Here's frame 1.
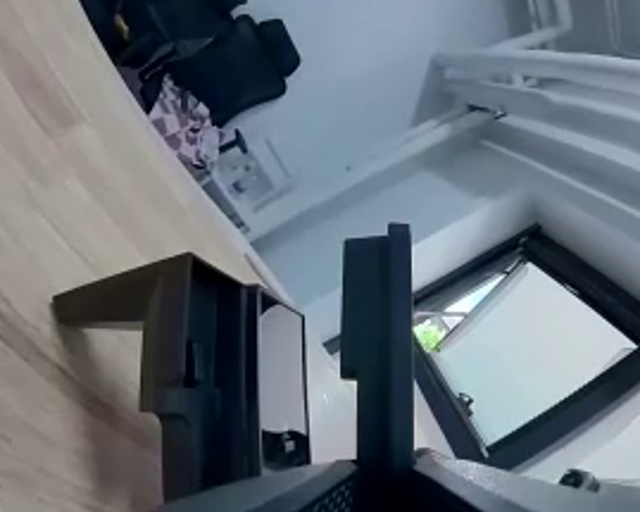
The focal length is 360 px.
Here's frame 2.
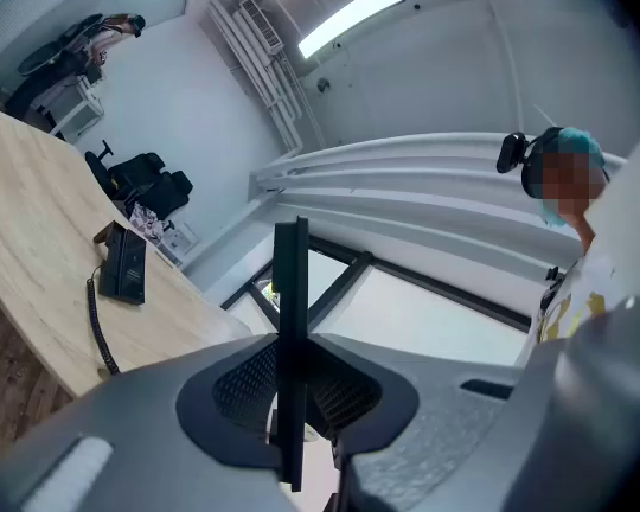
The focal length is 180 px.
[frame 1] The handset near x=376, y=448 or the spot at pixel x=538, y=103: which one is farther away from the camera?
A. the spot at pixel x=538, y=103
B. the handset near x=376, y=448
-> A.
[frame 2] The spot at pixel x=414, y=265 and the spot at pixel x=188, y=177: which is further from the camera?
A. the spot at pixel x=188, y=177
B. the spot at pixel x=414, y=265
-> A.
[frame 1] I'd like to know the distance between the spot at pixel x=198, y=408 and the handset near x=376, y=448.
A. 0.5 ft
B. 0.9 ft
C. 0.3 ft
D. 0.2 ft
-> C.
